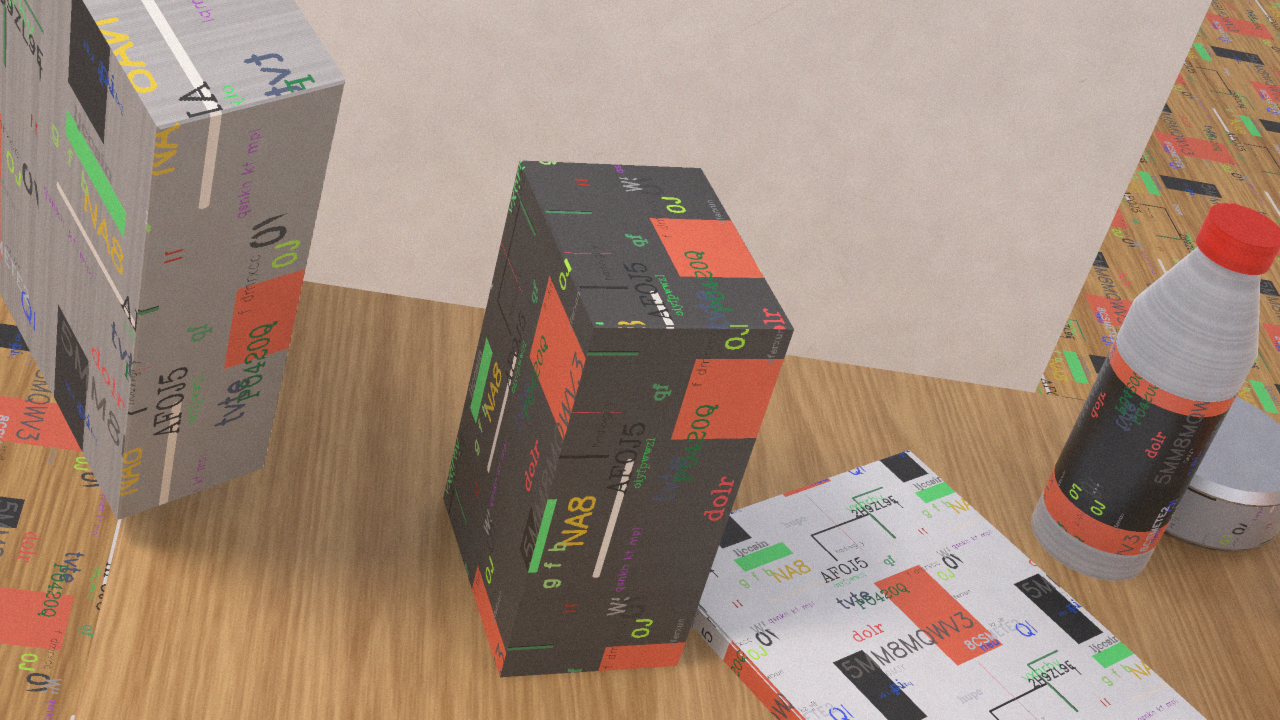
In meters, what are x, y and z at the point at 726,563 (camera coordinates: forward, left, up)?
(0.724, -0.034, -0.079)

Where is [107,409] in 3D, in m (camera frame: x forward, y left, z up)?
(0.627, 0.180, -0.017)

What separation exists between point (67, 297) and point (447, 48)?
56.7 centimetres

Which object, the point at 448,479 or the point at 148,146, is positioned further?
the point at 448,479

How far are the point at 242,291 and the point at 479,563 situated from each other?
153 mm

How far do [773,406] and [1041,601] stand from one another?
0.152 metres

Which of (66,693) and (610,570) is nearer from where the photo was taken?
(610,570)

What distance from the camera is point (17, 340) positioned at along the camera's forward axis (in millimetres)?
1927

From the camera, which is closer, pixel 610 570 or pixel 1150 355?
pixel 610 570

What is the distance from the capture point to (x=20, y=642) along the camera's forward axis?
1.608 m

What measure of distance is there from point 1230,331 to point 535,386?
28.1cm

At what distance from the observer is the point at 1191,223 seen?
2760mm

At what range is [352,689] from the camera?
642 millimetres

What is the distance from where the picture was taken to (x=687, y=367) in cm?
59.4

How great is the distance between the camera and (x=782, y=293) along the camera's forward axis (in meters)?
1.291

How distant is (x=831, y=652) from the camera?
2.288 feet

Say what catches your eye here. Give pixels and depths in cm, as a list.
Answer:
- bottle (1158, 401): 73.5 cm

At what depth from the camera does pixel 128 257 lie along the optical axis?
21.91 inches
